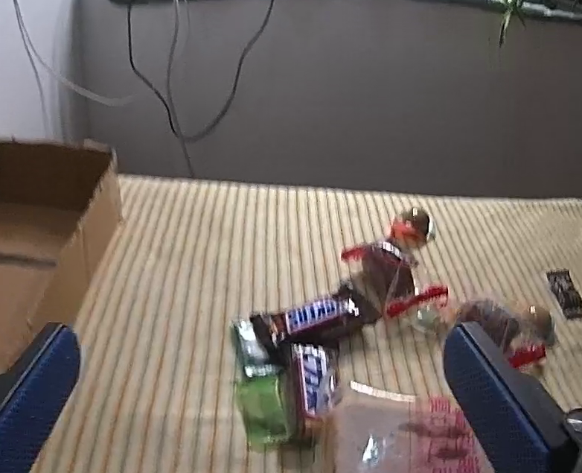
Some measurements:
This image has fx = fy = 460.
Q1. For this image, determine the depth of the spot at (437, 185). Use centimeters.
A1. Along the camera's viewing axis, the spot at (437, 185) is 83.7 cm out.

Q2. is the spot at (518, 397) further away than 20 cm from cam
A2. no

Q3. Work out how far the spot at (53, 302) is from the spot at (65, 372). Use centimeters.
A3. The actual distance between the spot at (53, 302) and the spot at (65, 372) is close to 16.3 cm.

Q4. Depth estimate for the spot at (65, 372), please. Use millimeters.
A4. The spot at (65, 372) lies at roughly 96 mm from the camera.

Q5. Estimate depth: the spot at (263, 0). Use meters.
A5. The camera sees the spot at (263, 0) at a depth of 0.626 m.

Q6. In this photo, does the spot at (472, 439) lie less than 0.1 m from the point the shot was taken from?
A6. no

